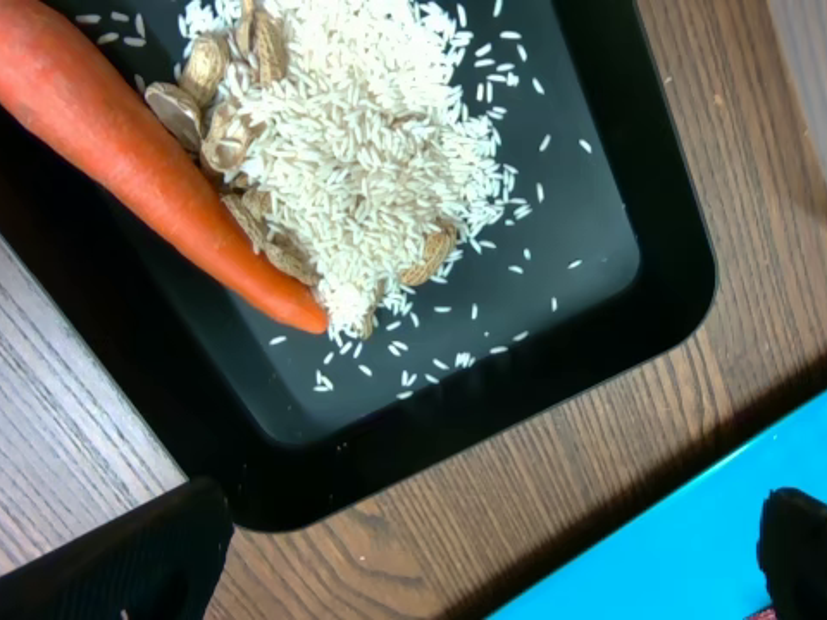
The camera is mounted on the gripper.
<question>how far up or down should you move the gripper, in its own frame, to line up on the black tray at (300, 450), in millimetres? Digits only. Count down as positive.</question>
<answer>74</answer>
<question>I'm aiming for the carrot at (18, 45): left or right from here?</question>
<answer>left</answer>
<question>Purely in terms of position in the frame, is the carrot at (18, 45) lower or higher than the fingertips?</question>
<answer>higher</answer>
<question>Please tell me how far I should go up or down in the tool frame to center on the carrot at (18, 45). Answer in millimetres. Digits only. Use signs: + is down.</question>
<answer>-71</answer>
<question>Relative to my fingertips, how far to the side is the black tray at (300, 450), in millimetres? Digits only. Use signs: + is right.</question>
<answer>-77</answer>
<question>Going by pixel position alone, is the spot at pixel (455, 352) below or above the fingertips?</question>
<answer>above</answer>
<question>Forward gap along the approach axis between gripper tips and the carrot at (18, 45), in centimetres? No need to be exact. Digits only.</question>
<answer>9</answer>
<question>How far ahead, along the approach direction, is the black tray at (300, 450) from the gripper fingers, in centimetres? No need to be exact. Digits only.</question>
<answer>10</answer>
